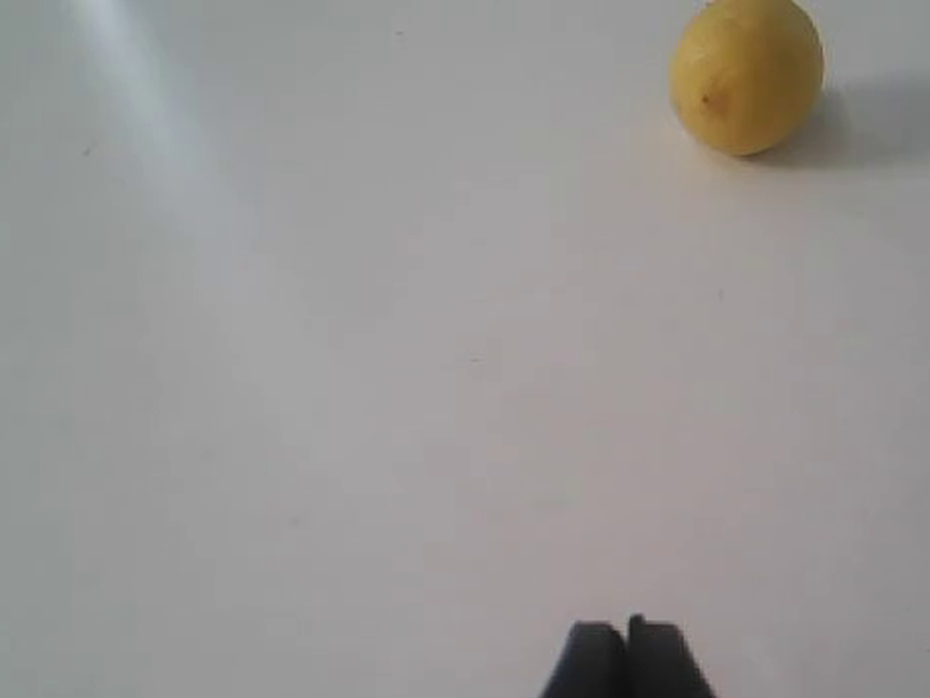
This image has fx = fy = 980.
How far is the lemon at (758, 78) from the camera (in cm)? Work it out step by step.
Actual size ≈ 5.8 cm
Opposite edges: (670, 78), (823, 78)
Size in pixels = 823 − 670 = 153 px
Distance from the camera = focal length × actual size ÷ size in pixels = 980 × 5.8 ÷ 153 = 37.2 cm
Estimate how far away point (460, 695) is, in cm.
24.3
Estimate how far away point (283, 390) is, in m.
0.323
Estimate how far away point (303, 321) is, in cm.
34.7
